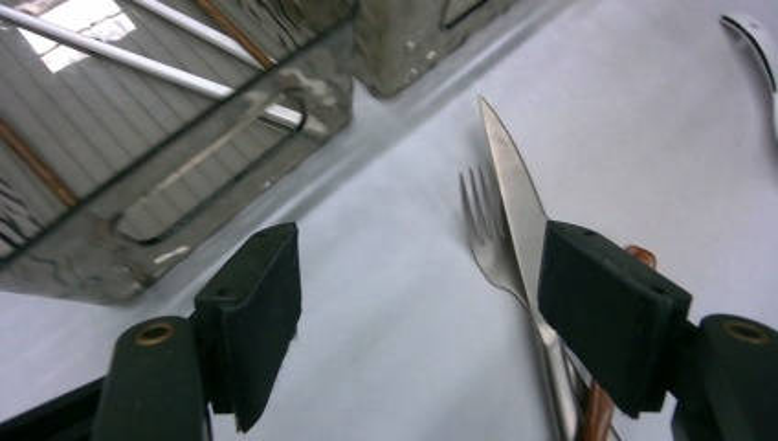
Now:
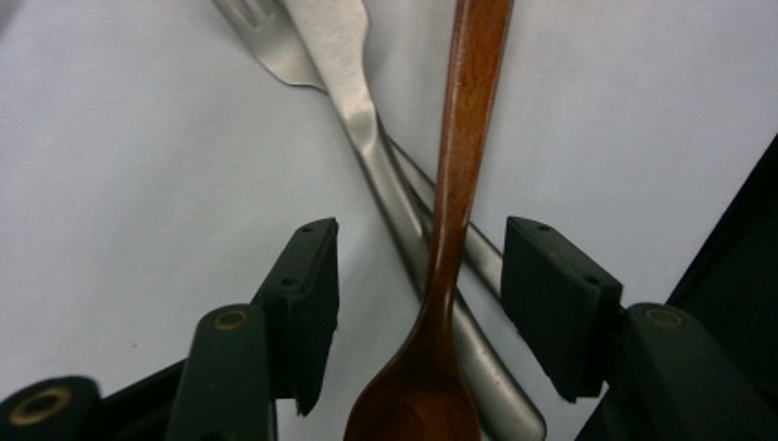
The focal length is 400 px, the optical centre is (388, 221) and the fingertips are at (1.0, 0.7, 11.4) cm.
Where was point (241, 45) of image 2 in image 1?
[468, 251]
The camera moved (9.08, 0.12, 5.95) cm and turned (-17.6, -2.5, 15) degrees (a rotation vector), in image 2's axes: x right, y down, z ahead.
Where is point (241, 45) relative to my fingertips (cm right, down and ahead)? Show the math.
In image 1: (468, 251)
Lens distortion: small
Without the rotation = (468, 251) rotated by (17.6, 2.5, -15) degrees = (478, 102)
Shift in x = 478 − 241 = 237 px
Pixels from centre = 478 − 388 = 90 px
Depth = (focal length × move right − pixels from centre × move ahead) / shift = (400 × 9.08 − 90 × 5.95) / 237 = (3632 − 535.5) / 237 = 3096.5 / 237 = 13.1 cm
Right of the camera = (x − centre x) × depth / focal length = (241 − 388) × 13.1 / 400 = -4.8 cm
Down from the camera = (y − centre y) × depth / focal length = (45 − 221) × 13.1 / 400 = -5.8 cm
From the fingertips = (right, down, depth) − fingertips = (-4.8, -5.8, 13.1) − (1.0, 0.7, 11.4) = (-5.8, -6.5, 1.7) cm
If I closed now, would that point be between the fingertips? no
